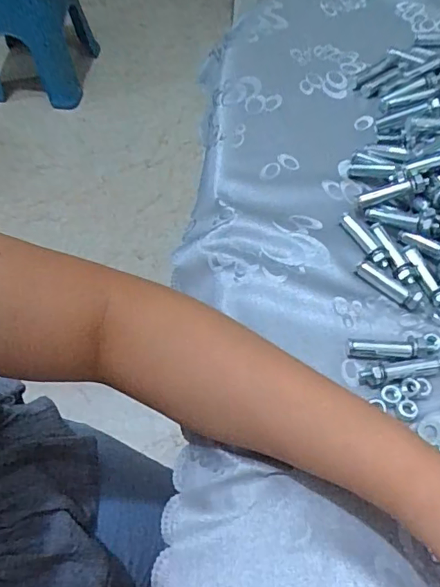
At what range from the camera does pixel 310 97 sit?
487 millimetres

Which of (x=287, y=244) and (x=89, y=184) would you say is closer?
(x=287, y=244)

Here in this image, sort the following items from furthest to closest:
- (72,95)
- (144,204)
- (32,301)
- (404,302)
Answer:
(72,95) → (144,204) → (404,302) → (32,301)

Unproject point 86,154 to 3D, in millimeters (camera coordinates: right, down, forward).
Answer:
(-378, -391, 1414)

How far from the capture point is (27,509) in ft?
1.319

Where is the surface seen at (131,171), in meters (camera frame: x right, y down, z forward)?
(-0.250, -0.341, 1.409)

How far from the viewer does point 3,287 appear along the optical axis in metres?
0.273

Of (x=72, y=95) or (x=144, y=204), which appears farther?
(x=72, y=95)

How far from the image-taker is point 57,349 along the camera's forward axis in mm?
295

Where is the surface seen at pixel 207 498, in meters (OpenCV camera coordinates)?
(-0.008, 0.127, 0.301)

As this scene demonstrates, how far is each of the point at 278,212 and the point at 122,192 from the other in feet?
3.439

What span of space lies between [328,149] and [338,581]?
33.1cm

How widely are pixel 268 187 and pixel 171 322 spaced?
0.176m

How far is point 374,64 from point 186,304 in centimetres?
33.7

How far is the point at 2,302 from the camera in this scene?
0.274 meters

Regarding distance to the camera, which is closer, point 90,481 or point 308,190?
point 308,190

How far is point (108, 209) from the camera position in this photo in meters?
1.371

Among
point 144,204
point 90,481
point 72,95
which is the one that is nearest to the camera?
point 90,481

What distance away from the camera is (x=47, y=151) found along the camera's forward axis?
1.426 metres

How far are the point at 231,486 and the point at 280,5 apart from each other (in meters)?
0.505

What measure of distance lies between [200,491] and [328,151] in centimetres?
29.8

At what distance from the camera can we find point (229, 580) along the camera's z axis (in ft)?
0.895

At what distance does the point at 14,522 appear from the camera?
392mm
